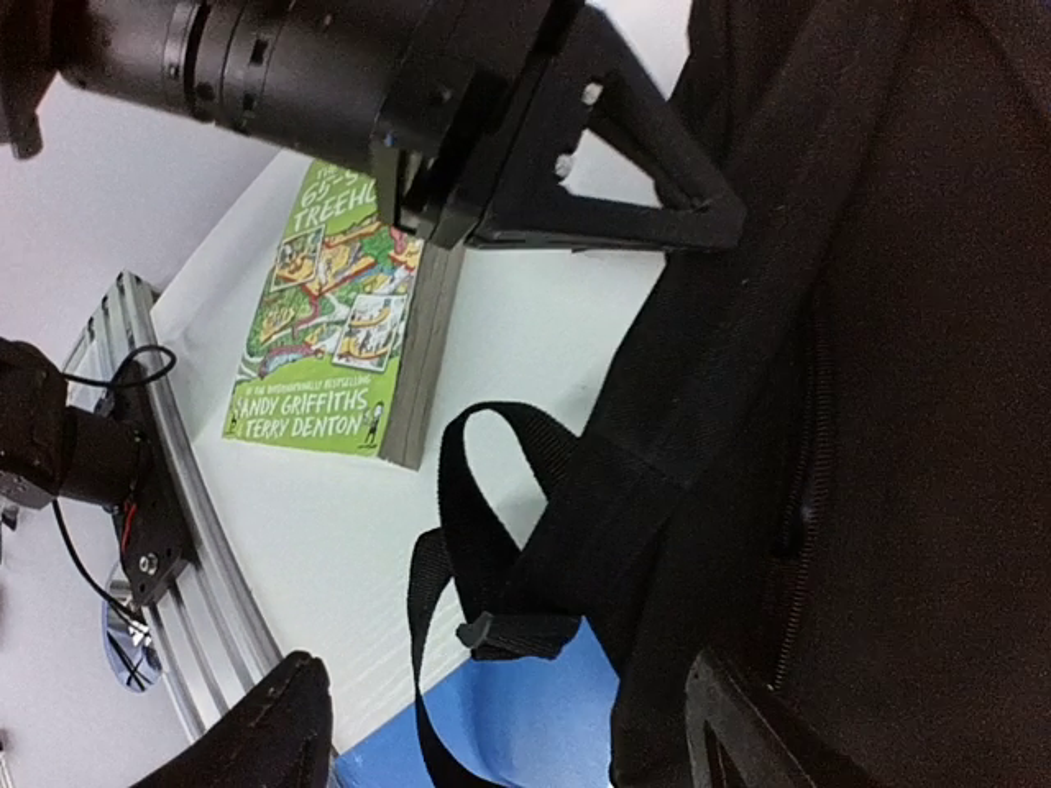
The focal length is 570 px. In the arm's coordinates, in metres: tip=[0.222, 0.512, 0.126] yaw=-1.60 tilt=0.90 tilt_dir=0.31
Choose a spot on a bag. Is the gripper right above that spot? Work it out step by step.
Bag: pixel (800, 491)
Spot straight below the gripper: (635, 639)
Gap right in the picture ≈ 0.060 m
Gap up in the picture ≈ 0.044 m
Picture right, in the arm's axes = (cos(yaw), sin(yaw)) = (cos(-1.60), sin(-1.60)) = (-0.029, -1.000)
Picture up, in the arm's axes = (-sin(yaw), cos(yaw)) = (1.000, -0.029)
Move = gap right × picture right + gap up × picture up = 0.060 × (-0.029, -1.000) + 0.044 × (1.000, -0.029) = (0.042, -0.061) m
Goal = tip + move = (0.222, 0.512) + (0.042, -0.061) = (0.264, 0.451) m
Distance to move = √(0.042² + (-0.061)²) = 0.074 m
Lined up (within 0.02 m)? 0.074 ≥ 0.02, so no
